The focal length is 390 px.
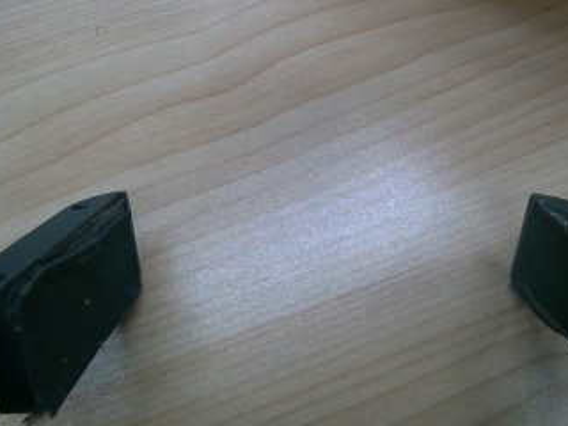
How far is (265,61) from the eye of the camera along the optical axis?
126 mm

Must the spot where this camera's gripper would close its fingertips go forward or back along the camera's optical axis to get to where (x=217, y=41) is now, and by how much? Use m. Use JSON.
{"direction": "forward", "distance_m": 0.019}

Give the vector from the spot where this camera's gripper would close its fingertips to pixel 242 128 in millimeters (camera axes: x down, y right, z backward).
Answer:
(-27, -28, -6)

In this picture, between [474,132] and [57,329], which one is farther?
[474,132]

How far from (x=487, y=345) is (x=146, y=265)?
8.8cm

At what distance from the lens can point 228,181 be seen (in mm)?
110

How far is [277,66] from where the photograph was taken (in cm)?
12.5

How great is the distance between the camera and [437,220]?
0.344 ft

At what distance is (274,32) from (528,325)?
117mm

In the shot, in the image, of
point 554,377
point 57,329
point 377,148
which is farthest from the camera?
point 377,148

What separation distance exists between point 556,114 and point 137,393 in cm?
14.3

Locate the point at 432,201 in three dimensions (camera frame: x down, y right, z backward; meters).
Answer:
(-0.003, 0.042, -0.107)

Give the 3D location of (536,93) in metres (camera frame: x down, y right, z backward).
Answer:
(-0.039, 0.082, -0.121)

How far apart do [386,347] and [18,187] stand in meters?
0.108

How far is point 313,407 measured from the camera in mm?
88

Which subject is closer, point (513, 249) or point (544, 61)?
point (513, 249)

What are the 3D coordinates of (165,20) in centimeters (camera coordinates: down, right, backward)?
(-6.6, -4.0, -13.3)

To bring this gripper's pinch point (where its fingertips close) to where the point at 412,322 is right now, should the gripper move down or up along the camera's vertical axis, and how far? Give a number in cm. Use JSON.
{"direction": "down", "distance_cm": 2.5}

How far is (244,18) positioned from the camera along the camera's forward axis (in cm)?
13.3

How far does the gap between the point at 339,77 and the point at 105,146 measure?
7.5 cm

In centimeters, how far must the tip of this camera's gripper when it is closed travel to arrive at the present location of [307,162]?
1.9

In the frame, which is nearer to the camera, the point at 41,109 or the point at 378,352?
the point at 378,352

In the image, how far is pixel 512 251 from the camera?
10.1 centimetres

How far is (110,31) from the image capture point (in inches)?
5.19

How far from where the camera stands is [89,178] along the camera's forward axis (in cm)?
11.1

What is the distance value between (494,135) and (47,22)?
5.96 inches

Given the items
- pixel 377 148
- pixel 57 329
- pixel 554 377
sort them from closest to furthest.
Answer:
pixel 57 329
pixel 554 377
pixel 377 148
